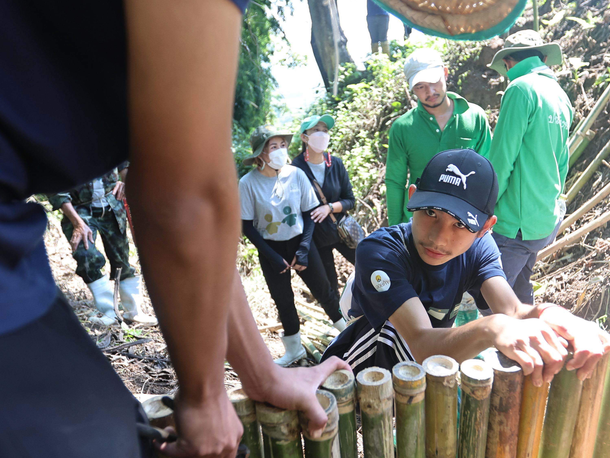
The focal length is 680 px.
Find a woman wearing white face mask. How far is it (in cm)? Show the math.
Position in the image: (284, 234)
Edge pixels: (264, 129), (301, 356)
Size in pixels = √((301 - 264)² + (356 - 129)²) = 230 px
Physical size ≈ 131.4 cm
Distance = focal length × physical size / size in pixels = 680 × 131.4 / 230 = 388.5 cm
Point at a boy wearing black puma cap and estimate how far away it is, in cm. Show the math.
Position in the image: (442, 274)
Edge pixels: (367, 238), (591, 367)
Size in pixels = √((591 - 367)² + (367 - 238)²) = 258 px
Physical size ≈ 81.2 cm
Distance = focal length × physical size / size in pixels = 680 × 81.2 / 258 = 214.0 cm
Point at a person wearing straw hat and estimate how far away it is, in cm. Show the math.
Position in the image: (528, 153)
Edge pixels: (523, 300), (533, 31)
Size in pixels = √((533 - 523)² + (300 - 31)²) = 269 px
Physical size ≈ 127.6 cm
Distance = focal length × physical size / size in pixels = 680 × 127.6 / 269 = 322.6 cm
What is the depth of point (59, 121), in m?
0.954
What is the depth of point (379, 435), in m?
1.558
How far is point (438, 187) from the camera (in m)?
2.150
